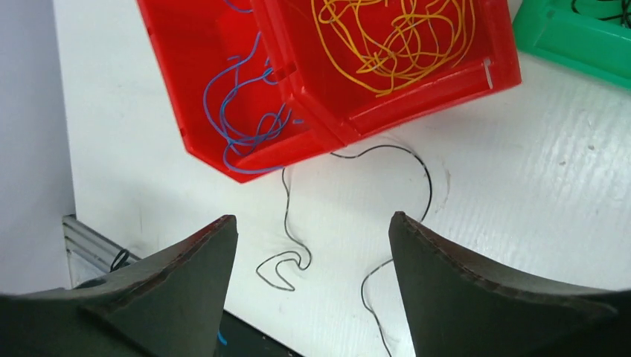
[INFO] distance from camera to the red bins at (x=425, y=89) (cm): 19.7
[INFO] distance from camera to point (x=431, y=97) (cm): 19.8
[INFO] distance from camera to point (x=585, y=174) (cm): 20.1
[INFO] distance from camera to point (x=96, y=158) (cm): 51.7
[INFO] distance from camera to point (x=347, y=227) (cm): 29.8
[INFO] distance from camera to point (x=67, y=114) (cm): 54.2
